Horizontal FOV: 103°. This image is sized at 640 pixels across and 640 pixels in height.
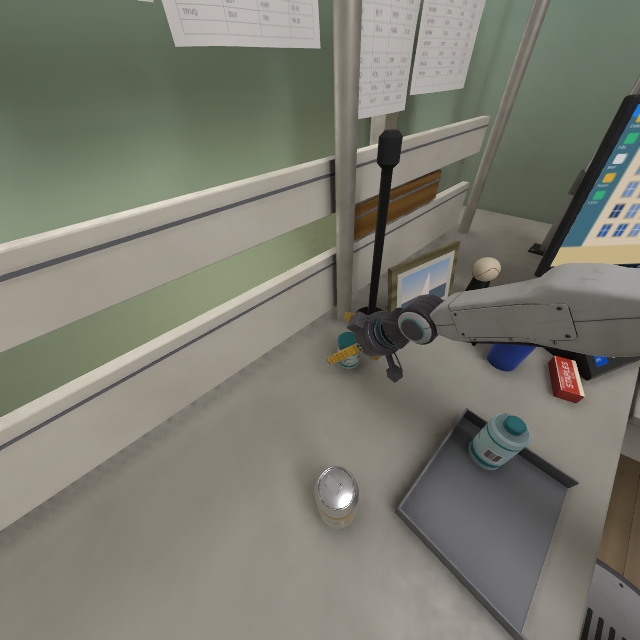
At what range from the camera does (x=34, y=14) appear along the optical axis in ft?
1.092

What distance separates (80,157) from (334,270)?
0.543 meters

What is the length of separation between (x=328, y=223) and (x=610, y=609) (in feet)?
4.375

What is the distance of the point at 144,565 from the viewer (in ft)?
1.326

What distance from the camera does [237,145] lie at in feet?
1.875

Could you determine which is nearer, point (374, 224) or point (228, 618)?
point (228, 618)

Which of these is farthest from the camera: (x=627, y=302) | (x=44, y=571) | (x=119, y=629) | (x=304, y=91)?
(x=304, y=91)

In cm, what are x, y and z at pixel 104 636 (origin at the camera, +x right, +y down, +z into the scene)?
(-30.3, 44.5, 35.3)

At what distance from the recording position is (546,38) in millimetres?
972

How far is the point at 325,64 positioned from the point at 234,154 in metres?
0.330

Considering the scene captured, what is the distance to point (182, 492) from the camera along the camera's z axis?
1.561 feet

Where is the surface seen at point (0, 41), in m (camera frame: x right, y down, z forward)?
(-0.414, -0.361, 0.326)

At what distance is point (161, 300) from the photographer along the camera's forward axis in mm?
618

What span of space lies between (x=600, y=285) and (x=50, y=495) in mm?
835

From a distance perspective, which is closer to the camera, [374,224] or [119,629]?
[119,629]

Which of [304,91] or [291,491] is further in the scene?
[304,91]

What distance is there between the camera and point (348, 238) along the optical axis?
0.606 m

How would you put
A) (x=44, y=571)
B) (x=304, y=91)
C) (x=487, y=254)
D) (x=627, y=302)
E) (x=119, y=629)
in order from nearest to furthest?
(x=627, y=302)
(x=119, y=629)
(x=44, y=571)
(x=304, y=91)
(x=487, y=254)

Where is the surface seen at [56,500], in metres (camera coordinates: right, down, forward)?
(-0.501, 0.343, 0.478)

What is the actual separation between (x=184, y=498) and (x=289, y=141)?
83.3cm

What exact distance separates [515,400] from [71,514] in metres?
0.923

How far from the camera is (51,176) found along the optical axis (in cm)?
40.8

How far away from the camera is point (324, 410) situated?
0.580 meters
